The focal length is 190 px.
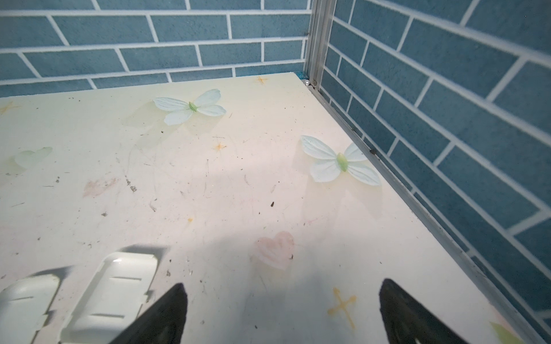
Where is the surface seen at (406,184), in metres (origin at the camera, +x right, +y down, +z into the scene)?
(0.199, 0.018, 0.289)

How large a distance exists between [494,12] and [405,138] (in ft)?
0.449

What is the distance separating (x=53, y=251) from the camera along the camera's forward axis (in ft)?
0.544

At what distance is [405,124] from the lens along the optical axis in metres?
0.274

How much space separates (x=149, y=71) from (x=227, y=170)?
286 millimetres

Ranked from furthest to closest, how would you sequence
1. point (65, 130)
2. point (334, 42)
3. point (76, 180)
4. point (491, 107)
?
1. point (334, 42)
2. point (65, 130)
3. point (76, 180)
4. point (491, 107)

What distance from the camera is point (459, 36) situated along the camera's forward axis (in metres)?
0.199

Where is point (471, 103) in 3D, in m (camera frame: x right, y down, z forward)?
(0.202, -0.067, 0.198)

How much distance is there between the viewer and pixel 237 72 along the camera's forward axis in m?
0.426

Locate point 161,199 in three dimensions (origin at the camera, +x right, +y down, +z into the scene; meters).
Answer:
(-0.117, 0.028, 0.203)

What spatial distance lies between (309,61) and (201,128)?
11.60 inches

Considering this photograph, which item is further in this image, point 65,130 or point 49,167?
point 65,130

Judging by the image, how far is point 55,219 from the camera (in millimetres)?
185

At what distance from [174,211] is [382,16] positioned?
36.0cm

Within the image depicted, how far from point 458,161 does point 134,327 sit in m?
0.305

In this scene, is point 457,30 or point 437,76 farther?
point 437,76

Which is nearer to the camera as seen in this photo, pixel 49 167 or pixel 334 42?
pixel 49 167

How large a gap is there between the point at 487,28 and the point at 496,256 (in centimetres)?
21.2

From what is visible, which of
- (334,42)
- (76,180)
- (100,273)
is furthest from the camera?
(334,42)

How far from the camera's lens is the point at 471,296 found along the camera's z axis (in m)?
0.155

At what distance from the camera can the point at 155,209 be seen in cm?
19.6

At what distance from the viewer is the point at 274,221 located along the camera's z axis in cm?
19.3

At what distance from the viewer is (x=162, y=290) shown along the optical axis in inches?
5.84
